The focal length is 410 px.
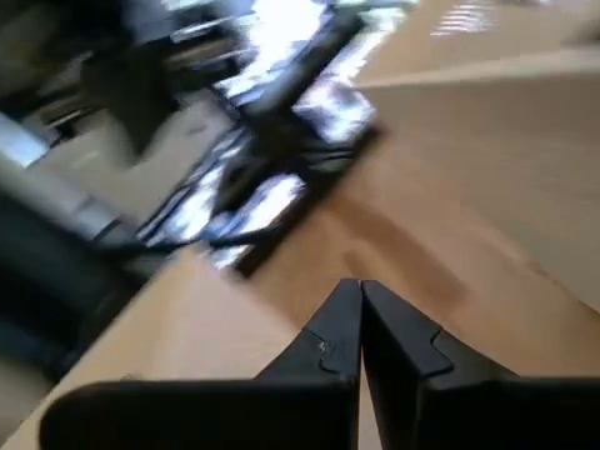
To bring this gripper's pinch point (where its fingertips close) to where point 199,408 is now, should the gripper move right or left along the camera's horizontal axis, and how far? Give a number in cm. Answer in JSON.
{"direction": "left", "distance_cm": 2.7}

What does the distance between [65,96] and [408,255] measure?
35.8 cm

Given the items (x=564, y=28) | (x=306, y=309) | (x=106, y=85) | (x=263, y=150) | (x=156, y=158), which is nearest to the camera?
(x=564, y=28)

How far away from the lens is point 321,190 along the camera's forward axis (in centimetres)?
79.0

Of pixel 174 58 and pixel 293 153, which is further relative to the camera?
pixel 293 153

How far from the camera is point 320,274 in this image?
59.0 centimetres

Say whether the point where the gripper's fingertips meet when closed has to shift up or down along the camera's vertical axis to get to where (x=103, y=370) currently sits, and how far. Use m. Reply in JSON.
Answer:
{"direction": "down", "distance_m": 0.077}

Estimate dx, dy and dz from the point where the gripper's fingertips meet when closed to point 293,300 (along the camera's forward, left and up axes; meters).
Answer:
(0.493, 0.027, -0.093)

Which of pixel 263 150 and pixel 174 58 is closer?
pixel 174 58

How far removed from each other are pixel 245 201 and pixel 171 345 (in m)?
0.97

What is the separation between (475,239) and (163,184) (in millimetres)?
3437

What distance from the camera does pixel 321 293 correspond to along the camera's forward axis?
21.69 inches

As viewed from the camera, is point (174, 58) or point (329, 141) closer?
point (174, 58)

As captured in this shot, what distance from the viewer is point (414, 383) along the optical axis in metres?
0.06

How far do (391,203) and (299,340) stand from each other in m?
0.52

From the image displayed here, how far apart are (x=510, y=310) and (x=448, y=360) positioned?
29.1 centimetres

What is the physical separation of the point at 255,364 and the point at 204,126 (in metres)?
3.38

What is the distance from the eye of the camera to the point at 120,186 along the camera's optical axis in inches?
137.01

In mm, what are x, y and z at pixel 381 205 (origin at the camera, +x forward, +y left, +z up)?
(588, -121, 28)

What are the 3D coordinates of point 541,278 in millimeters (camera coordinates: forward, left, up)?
(306, -191, -42)

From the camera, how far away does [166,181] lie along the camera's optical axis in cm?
354.2

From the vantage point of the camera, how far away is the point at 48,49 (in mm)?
288

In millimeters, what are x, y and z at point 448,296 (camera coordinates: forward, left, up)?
(371, -139, -67)

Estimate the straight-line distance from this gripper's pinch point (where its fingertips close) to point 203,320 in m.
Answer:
0.17

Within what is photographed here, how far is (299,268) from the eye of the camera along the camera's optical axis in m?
0.66

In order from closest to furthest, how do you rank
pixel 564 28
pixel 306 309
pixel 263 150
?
pixel 564 28 < pixel 306 309 < pixel 263 150

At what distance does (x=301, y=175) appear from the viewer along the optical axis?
779mm
